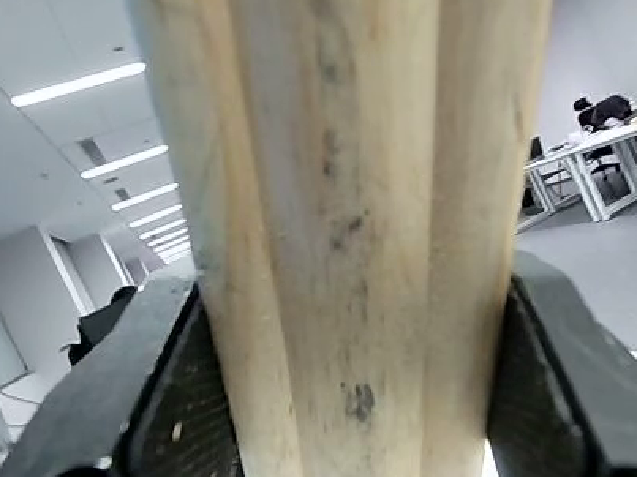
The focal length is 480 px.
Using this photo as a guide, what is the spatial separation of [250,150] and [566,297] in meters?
0.049

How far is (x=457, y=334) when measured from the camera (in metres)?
0.068

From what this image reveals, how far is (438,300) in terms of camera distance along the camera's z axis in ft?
0.212

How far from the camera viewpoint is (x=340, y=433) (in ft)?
0.248

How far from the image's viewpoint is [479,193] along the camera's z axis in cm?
6.0

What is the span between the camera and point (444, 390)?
0.072 m

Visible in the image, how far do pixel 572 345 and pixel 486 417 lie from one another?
0.025m

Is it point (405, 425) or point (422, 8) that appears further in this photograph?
point (405, 425)

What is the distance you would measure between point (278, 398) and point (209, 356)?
0.50 inches

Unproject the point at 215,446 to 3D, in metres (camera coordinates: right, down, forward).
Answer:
(-0.015, 0.031, 0.074)

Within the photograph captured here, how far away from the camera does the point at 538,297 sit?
0.066m

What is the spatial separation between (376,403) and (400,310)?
0.017m

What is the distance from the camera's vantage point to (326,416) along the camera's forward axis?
2.92 inches

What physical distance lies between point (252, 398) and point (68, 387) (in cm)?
2.4

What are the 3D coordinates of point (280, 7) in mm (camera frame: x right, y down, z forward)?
(-4, -26, 54)

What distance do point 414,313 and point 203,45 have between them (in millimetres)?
43

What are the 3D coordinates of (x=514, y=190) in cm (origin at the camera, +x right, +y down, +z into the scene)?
(2.6, -0.6, 6.2)

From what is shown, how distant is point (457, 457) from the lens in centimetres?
8.1

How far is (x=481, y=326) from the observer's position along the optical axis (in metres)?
0.068
